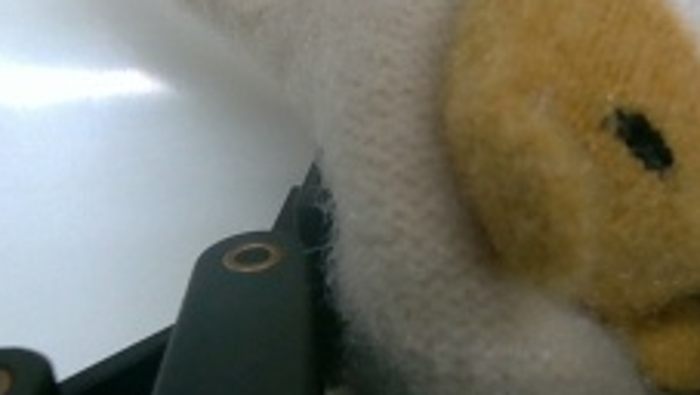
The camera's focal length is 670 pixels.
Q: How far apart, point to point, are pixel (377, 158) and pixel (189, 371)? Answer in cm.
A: 2.7 cm
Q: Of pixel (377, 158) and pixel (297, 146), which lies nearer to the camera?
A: pixel (377, 158)
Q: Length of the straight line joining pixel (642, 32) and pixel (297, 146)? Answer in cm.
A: 6.4 cm
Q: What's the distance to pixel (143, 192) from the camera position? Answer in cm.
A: 12.0 cm
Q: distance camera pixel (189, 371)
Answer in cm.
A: 6.3 cm
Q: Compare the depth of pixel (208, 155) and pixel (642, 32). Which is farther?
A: pixel (208, 155)
